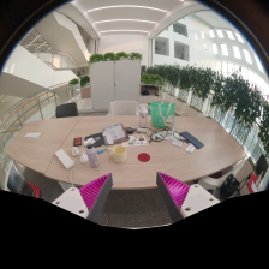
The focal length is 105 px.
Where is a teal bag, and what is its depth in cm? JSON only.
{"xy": [162, 113], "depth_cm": 103.1}
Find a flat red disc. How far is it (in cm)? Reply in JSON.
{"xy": [144, 156], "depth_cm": 75.1}
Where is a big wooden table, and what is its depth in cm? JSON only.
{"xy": [48, 150], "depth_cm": 69.7}
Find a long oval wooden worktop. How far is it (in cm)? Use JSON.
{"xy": [48, 163], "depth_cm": 57.6}
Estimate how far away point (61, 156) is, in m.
0.639
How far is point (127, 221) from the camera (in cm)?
99.7
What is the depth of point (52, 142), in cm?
80.4
